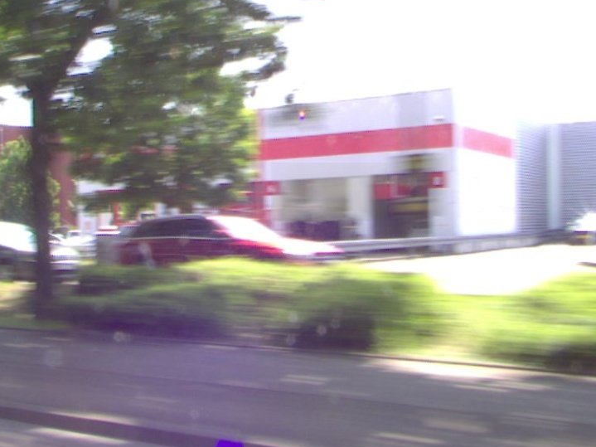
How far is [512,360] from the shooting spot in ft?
26.0

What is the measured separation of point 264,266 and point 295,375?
5370 mm

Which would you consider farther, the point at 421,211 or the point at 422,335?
the point at 421,211

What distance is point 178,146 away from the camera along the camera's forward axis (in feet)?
86.2

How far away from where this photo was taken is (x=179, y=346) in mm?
9521

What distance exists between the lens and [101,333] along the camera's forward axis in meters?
10.4

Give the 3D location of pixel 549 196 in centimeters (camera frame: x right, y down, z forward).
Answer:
(1539, -161, 5057)

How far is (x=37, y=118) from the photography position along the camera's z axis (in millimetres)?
12723

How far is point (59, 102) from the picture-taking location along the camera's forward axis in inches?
503

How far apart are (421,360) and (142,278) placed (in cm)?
673

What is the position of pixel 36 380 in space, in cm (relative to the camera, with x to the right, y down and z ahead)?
(-255, 147, 783)

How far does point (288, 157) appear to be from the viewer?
132 ft

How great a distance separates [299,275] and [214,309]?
2.38 metres

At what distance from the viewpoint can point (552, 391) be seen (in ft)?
22.4

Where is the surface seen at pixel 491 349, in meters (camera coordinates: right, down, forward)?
(1.91, 1.21, 8.17)

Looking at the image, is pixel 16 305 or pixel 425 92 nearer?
pixel 16 305

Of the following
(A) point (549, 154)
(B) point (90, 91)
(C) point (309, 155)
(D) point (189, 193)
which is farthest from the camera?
(A) point (549, 154)

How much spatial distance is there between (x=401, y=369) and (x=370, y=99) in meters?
31.0

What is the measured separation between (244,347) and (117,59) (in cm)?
463

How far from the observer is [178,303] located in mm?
10220

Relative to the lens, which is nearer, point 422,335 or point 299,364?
point 299,364

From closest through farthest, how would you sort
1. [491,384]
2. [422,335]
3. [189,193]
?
1. [491,384]
2. [422,335]
3. [189,193]

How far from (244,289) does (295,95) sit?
2.97 m
